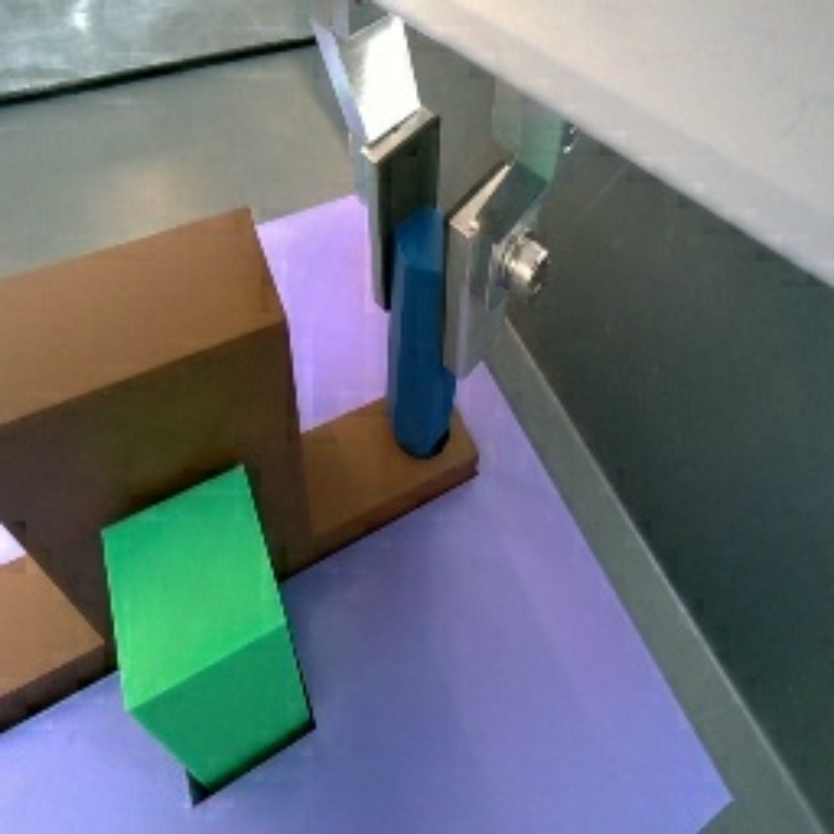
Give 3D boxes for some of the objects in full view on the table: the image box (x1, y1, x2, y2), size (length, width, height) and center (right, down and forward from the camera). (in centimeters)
green block: [104, 466, 313, 792], [3.1, 3.0, 5.3], [-4.7, 4.1, 12.1] cm

